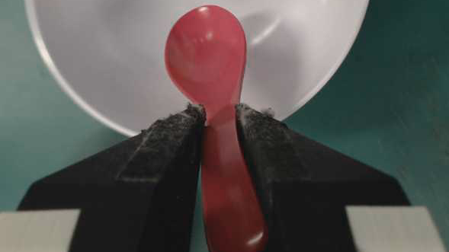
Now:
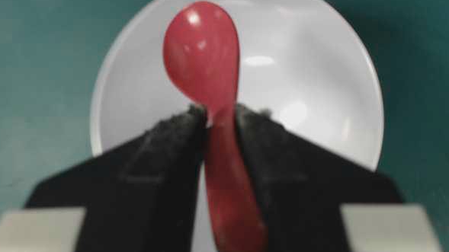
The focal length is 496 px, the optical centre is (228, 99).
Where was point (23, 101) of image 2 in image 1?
out of view
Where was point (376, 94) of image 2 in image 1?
out of view
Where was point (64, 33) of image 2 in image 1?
out of view
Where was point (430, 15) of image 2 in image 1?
out of view
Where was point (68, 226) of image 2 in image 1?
on the gripper
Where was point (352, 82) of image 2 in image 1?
out of view
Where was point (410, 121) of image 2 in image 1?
out of view
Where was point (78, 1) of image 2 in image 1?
out of view
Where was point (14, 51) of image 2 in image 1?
out of view
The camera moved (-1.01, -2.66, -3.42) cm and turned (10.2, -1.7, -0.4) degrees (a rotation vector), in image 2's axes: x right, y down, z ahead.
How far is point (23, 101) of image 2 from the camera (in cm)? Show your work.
Same point in image 1: out of view, so can't triangulate
Depth ≈ 35.3 cm
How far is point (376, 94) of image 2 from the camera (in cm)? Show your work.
Same point in image 1: out of view, so can't triangulate
Depth ≈ 22.7 cm
